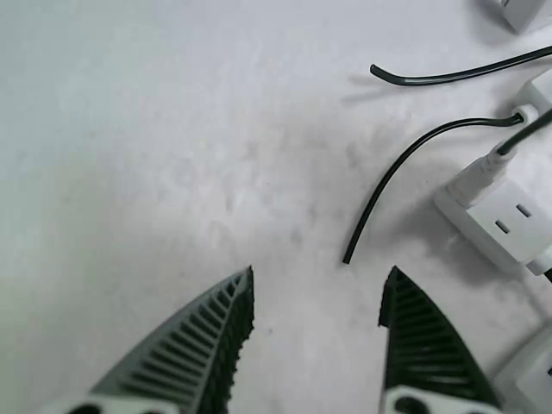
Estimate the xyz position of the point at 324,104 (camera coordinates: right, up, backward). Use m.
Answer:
(0.029, 0.050, -0.201)

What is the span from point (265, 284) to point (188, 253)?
39 mm

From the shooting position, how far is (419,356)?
8.9 centimetres

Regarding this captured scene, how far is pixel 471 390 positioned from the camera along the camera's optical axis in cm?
7.9

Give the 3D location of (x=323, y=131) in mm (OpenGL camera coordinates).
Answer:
(28, 36, -196)

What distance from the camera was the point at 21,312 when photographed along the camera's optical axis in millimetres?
179

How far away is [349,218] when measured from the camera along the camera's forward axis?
0.181m

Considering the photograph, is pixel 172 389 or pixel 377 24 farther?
pixel 377 24

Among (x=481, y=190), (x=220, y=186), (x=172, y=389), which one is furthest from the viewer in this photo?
(x=220, y=186)

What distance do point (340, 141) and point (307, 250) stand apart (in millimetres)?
58

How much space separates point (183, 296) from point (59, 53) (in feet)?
0.523

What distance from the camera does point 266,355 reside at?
164 millimetres

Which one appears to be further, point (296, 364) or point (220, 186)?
point (220, 186)

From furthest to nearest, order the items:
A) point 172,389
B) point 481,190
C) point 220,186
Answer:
point 220,186
point 481,190
point 172,389

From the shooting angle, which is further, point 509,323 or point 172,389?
point 509,323

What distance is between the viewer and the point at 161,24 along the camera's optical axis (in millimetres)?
225

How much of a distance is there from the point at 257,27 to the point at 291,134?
0.224ft

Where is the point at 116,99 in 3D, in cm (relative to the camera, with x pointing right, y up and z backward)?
(-8.2, 5.6, -21.3)

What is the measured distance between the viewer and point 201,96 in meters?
0.209

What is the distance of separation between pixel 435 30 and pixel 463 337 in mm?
152

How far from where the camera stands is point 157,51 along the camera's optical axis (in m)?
0.220

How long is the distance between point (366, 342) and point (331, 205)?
0.201ft

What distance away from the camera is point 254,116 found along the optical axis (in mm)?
202
